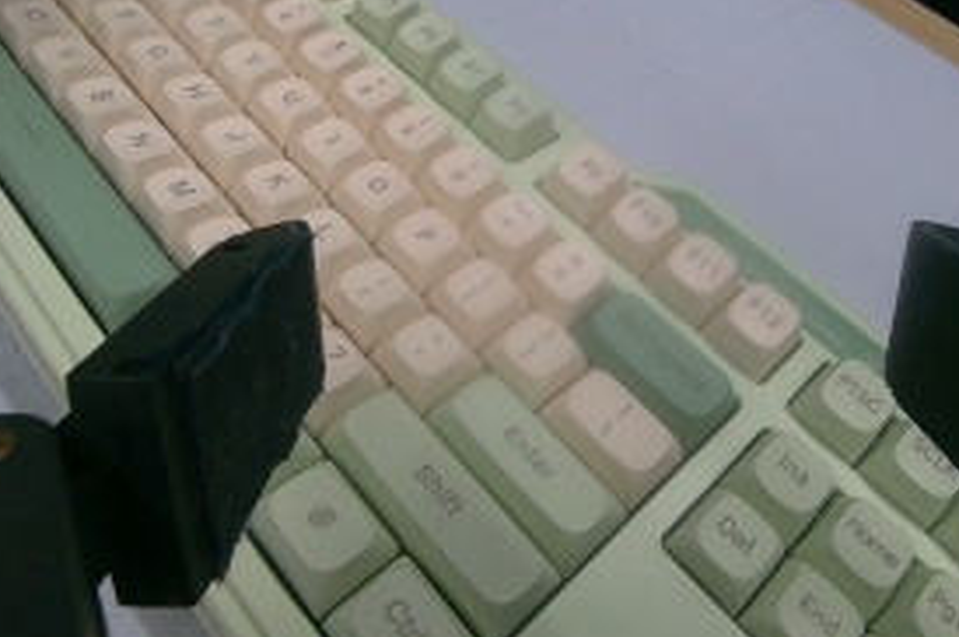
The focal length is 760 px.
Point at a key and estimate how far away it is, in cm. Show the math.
Pixel: (460, 537)
Edge pixels: (355, 410), (526, 614)
Size in pixels = √((526 - 355)² + (614 - 410)²) = 266 px
Real size ≈ 4.8 cm
Distance = focal length × real size / size in pixels = 760 × 4.8 / 266 = 13.7 cm
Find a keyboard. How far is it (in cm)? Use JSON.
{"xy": [610, 470], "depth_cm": 15.1}
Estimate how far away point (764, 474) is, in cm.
15.3
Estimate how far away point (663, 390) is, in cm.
16.2
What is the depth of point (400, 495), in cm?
13.7
